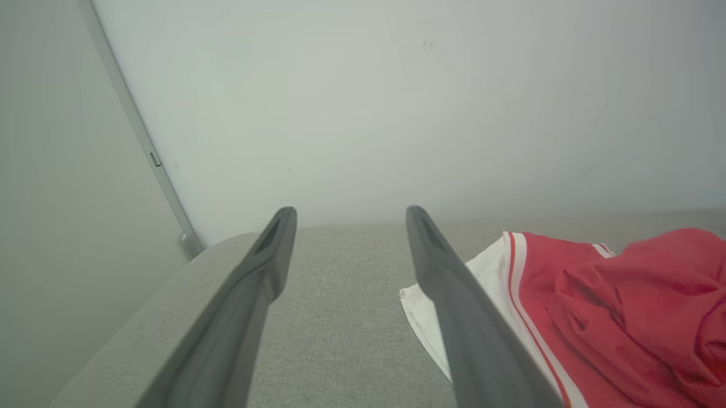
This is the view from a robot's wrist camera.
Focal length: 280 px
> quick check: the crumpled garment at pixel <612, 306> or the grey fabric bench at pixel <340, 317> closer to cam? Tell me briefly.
The crumpled garment, by the look of it.
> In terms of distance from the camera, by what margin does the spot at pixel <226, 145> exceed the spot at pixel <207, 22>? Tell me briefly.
About 10.7 centimetres.
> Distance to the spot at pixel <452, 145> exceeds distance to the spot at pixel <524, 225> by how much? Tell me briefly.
Looks like 17.4 centimetres.
